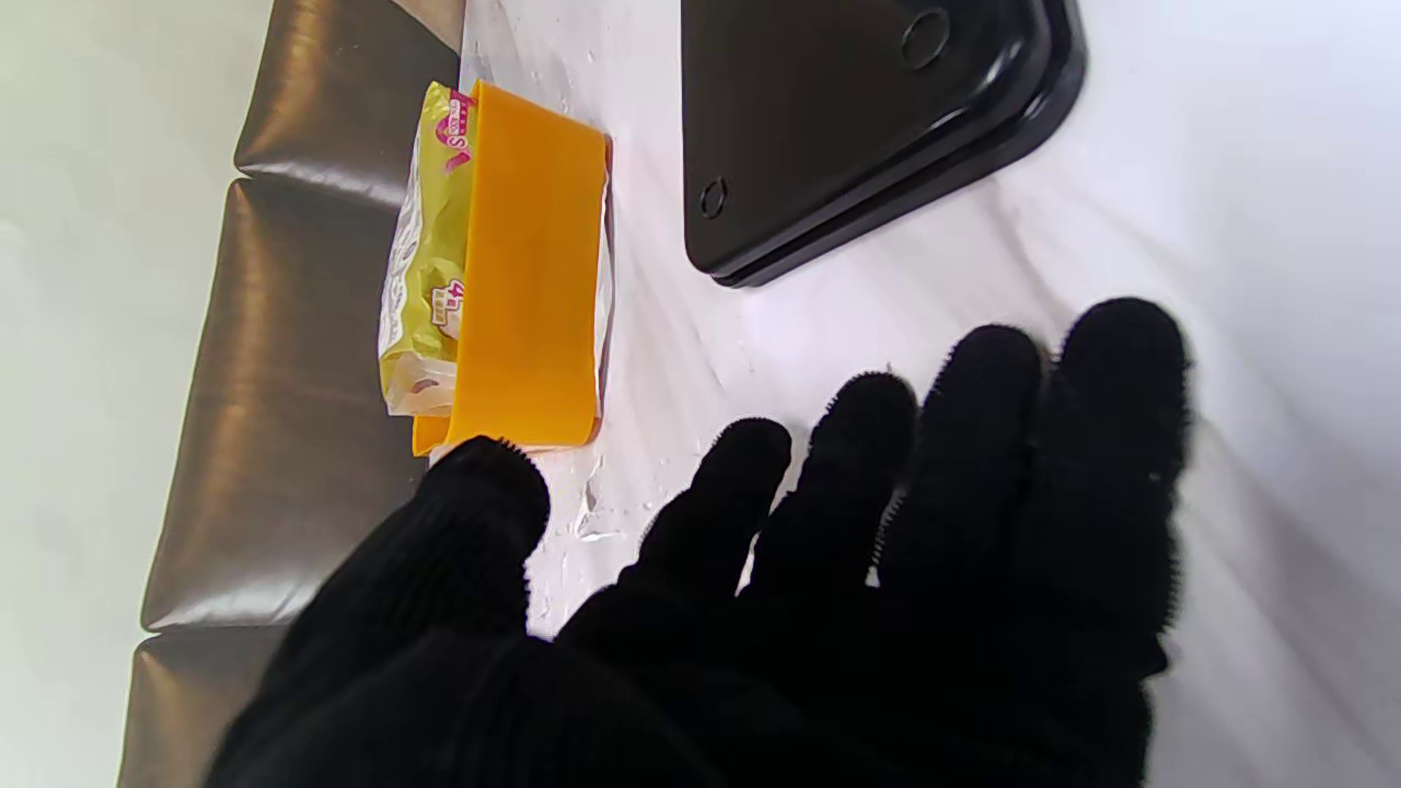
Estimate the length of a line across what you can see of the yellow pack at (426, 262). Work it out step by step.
Actual span ≈ 15.0 cm
Edges: (410, 415), (445, 87)
Apparent span = √((445 − 410)² + (415 − 87)²) = 330 px
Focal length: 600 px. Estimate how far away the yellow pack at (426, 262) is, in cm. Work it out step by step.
Distance = focal length × actual span / apparent span = 600 × 15.0 / 330 = 27.3 cm
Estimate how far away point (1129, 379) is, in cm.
9.0
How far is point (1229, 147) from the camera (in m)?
0.095
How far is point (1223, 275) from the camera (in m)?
0.094
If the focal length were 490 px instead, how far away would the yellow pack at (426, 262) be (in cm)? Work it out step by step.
Distance = focal length × actual span / apparent span = 490 × 15.0 / 330 = 22.3 cm
